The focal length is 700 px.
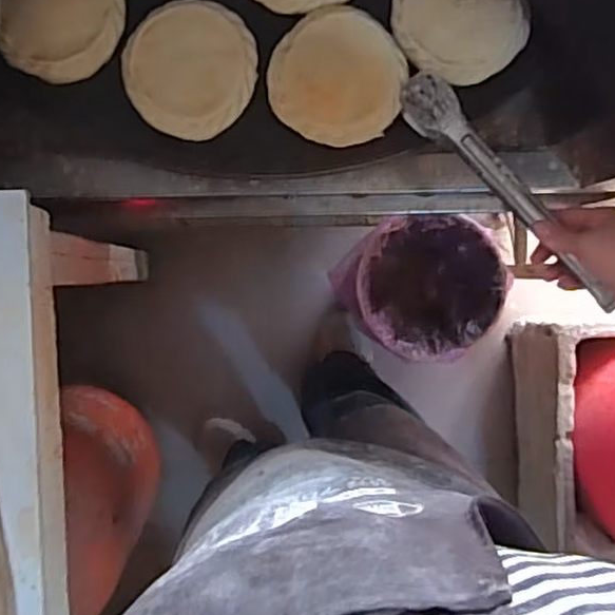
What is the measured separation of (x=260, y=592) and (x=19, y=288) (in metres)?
0.40

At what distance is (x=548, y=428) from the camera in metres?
1.21

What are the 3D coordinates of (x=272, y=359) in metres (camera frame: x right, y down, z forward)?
(-0.067, 0.099, 1.348)

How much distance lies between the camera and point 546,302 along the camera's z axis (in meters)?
1.37

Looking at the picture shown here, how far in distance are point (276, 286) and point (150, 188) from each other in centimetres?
59.5

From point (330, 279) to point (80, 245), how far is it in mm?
549

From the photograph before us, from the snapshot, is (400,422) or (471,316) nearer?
(400,422)

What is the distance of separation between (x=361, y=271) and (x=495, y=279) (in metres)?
0.21

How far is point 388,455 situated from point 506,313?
32.27 inches

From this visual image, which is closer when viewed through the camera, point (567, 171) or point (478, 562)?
point (478, 562)

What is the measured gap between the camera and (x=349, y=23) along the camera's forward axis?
67.4 cm

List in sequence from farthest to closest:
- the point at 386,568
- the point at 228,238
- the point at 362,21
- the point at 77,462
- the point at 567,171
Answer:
the point at 228,238 > the point at 77,462 > the point at 567,171 > the point at 362,21 > the point at 386,568

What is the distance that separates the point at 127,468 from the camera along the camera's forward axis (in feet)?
3.27

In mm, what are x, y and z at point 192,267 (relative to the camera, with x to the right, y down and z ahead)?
(-218, -76, 1323)

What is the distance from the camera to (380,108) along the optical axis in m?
0.69

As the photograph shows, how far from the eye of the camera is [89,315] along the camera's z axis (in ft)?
4.16

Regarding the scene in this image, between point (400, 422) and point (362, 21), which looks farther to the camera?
point (400, 422)

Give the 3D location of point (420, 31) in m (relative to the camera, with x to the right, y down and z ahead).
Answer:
(0.111, -0.273, 0.694)

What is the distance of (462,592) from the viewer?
27.6 cm

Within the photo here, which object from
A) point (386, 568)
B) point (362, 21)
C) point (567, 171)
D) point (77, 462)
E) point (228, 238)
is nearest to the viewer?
point (386, 568)

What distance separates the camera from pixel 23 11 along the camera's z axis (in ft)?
2.18

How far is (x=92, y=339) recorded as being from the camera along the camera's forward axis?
127.1cm

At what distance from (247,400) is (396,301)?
343 mm
